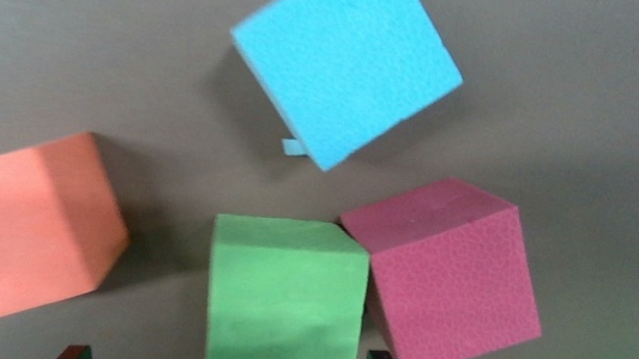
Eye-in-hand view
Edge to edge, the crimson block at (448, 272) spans 59 millimetres.
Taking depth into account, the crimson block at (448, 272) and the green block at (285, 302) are 64 millimetres apart.
